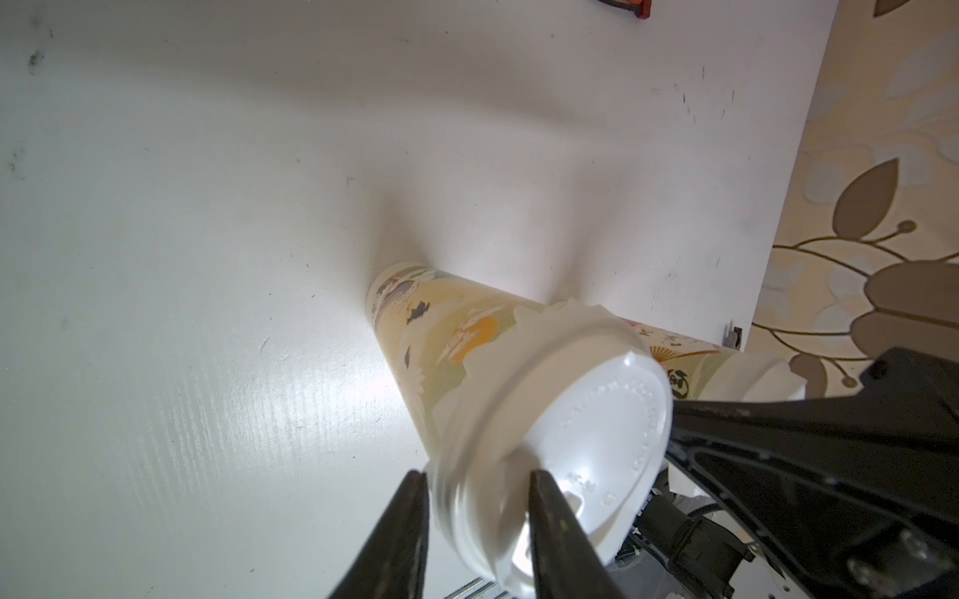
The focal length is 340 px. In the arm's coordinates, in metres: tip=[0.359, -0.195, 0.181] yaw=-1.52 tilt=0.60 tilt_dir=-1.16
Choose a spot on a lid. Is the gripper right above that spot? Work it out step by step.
Lid: at (574, 413)
Going straight down, the gripper lands at: (476, 484)
Error right in the image ~ 0.031 m
Error up in the image ~ 0.015 m
Image right, in the arm's axes = (cos(yaw), sin(yaw)) = (cos(-1.52), sin(-1.52)) = (0.051, -0.999)
Image up, in the arm's axes = (-sin(yaw), cos(yaw)) = (0.999, 0.051)
Move = error right * image right + error up * image up = 0.031 * (0.051, -0.999) + 0.015 * (0.999, 0.051) = (0.017, -0.030) m
New position = tip + move = (0.359, -0.195) + (0.017, -0.030) = (0.376, -0.225) m
Distance to move = sqrt(0.017**2 + (-0.030)**2) = 0.034 m
Lined up (within 0.02 m)? 0.034 >= 0.02, so no
